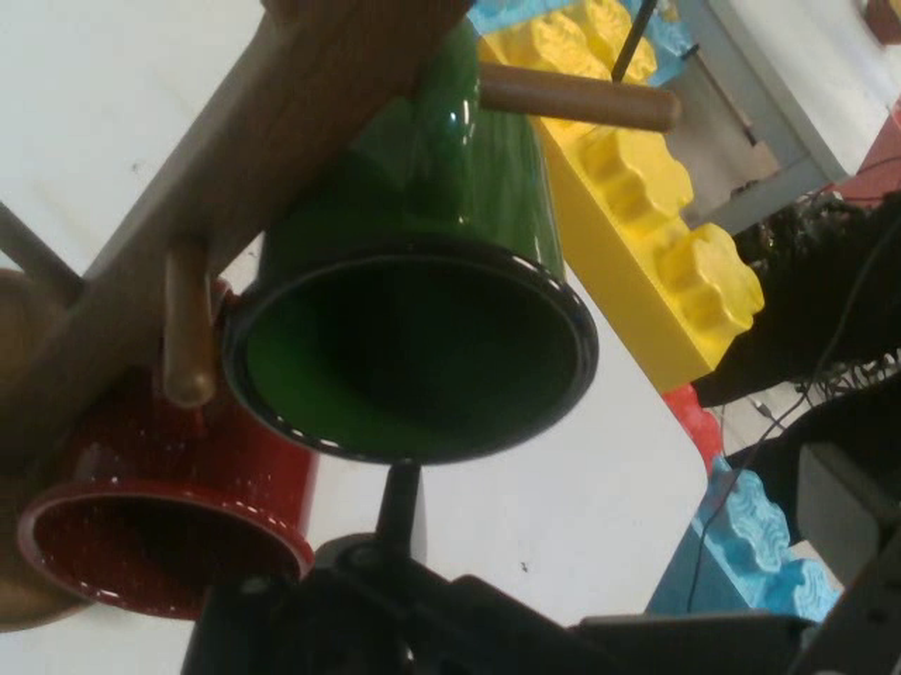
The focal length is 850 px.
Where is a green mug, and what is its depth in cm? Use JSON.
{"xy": [411, 326], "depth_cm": 24.3}
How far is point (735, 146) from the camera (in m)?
2.48
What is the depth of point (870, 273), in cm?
100.1
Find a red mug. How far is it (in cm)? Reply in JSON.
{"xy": [166, 463], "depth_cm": 25.9}
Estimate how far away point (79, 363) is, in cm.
26.2
